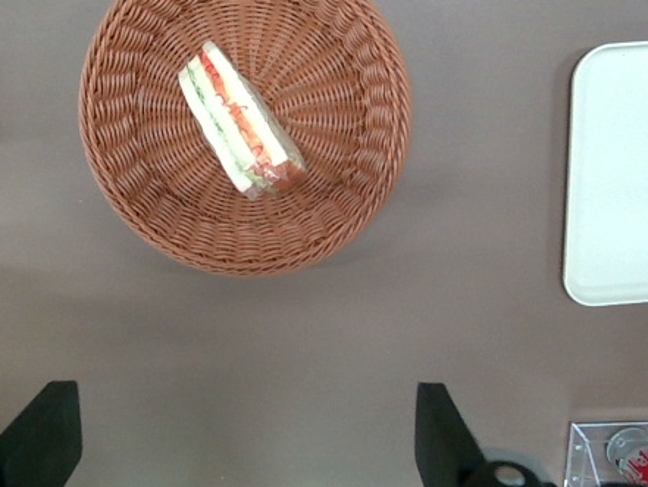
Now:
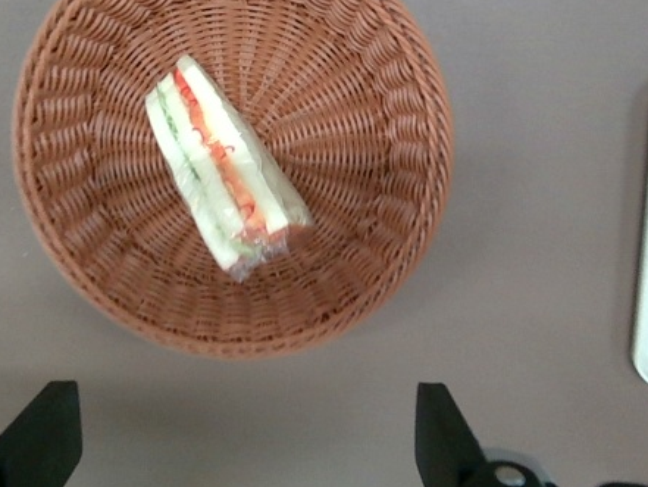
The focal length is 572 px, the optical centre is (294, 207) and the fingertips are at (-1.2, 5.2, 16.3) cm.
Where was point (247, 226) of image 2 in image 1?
[258, 161]
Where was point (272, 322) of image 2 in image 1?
[276, 248]
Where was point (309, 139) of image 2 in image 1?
[303, 105]
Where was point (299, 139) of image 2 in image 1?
[295, 105]
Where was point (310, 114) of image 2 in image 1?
[304, 85]
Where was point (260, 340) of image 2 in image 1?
[267, 261]
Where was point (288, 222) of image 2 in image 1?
[288, 158]
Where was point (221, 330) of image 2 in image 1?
[236, 254]
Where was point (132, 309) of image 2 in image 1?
[168, 238]
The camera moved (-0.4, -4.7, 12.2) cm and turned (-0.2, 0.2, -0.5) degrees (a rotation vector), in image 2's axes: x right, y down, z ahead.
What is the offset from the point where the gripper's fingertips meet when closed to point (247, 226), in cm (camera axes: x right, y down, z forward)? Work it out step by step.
Same point in image 1: (258, 161)
Lens distortion: small
Without the rotation = (258, 161) rotated by (0.2, -0.2, 0.5) degrees = (256, 159)
Disparity in y = 159 − 226 = -67 px
Pixels from centre = 159 − 207 = -48 px
Depth = (focal length × move down − pixels from centre × move ahead) / disparity = (572 × (-4.7) − (-48) × 12.2) / (-67) = (-2688.4 − (-585.6)) / (-67) = -2102.8 / (-67) = 31.4 cm
Right of the camera = (x − centre x) × depth / focal length = (247 − 294) × 31.4 / 572 = -2.6 cm
Down from the camera = (y − centre y) × depth / focal length = (226 − 207) × 31.4 / 572 = 1.0 cm
Offset = (right, down, depth) − fingertips = (-2.6, 1.0, 31.4) − (-1.2, 5.2, 16.3) = (-1.4, -4.2, 15.1) cm
If I closed now, would that point be between the fingertips? no
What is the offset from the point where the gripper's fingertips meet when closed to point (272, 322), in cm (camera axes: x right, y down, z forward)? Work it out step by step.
Same point in image 1: (276, 248)
Lens distortion: small
Without the rotation = (276, 248) rotated by (0.2, -0.2, 0.5) degrees = (274, 246)
Disparity in y = 246 − 322 = -76 px
Pixels from centre = 246 − 207 = 39 px
Depth = (focal length × move down − pixels from centre × move ahead) / disparity = (572 × (-4.7) − 39 × 12.2) / (-76) = (-2688.4 − 475.8) / (-76) = -3164.2 / (-76) = 41.6 cm
Right of the camera = (x − centre x) × depth / focal length = (272 − 294) × 41.6 / 572 = -1.6 cm
Down from the camera = (y − centre y) × depth / focal length = (322 − 207) × 41.6 / 572 = 8.4 cm
Offset = (right, down, depth) − fingertips = (-1.6, 8.4, 41.6) − (-1.2, 5.2, 16.3) = (-0.4, 3.2, 25.3) cm
If I closed now, would that point be between the fingertips? no
